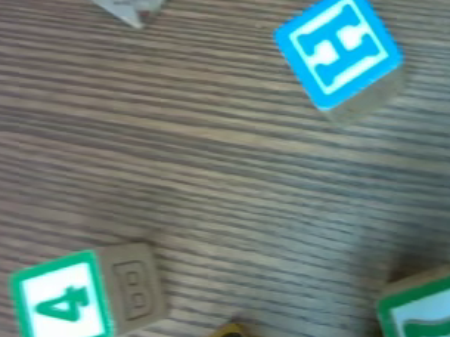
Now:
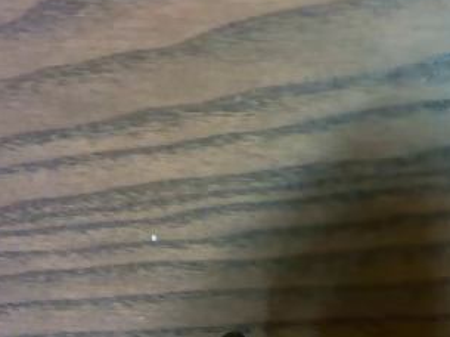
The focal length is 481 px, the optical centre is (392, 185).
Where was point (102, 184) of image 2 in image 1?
out of view
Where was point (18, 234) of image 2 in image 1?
out of view
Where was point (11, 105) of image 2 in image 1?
out of view
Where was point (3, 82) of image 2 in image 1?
out of view
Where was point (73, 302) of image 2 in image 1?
out of view
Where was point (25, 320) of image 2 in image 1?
out of view
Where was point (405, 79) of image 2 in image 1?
out of view
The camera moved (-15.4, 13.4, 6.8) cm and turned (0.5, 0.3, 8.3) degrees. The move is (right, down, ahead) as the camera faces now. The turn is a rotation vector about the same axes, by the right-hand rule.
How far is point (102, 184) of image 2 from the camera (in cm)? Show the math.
In image 1: out of view, so can't triangulate
Depth by eye ≈ 11.7 cm
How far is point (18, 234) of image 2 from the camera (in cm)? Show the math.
In image 1: out of view, so can't triangulate
Depth by eye ≈ 11.8 cm
